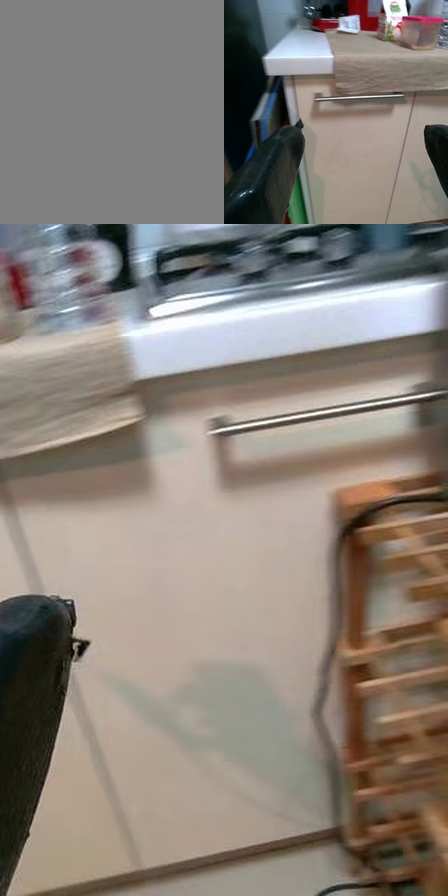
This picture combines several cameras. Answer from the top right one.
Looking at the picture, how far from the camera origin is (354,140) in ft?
1.65

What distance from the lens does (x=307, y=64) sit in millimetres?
373

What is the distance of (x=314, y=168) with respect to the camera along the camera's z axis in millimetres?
549

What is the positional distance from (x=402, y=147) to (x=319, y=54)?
1.149 ft

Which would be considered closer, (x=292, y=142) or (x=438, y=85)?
(x=292, y=142)

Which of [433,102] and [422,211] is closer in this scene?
[433,102]

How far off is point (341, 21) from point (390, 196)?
63.8cm

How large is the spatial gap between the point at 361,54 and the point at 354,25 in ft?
1.05

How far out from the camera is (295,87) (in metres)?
0.41

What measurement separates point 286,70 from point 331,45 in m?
0.14

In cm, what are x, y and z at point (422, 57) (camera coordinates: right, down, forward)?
(17.6, -11.2, 37.5)

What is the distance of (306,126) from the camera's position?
0.47 meters

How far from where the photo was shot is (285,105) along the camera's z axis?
484mm

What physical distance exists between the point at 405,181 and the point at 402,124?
257 millimetres

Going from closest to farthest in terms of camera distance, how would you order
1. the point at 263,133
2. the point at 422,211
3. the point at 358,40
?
1. the point at 263,133
2. the point at 358,40
3. the point at 422,211

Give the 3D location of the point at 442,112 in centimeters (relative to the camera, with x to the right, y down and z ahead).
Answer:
(27.8, 0.1, 47.8)

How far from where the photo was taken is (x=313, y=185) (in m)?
0.59

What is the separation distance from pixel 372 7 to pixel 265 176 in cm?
69.3

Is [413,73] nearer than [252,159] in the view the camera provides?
No

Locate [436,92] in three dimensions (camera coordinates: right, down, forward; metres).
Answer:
(0.243, -0.048, 0.444)

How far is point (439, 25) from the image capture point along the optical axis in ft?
1.26

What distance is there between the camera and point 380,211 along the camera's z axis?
724mm

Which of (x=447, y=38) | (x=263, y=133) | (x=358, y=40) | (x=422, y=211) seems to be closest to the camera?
(x=263, y=133)
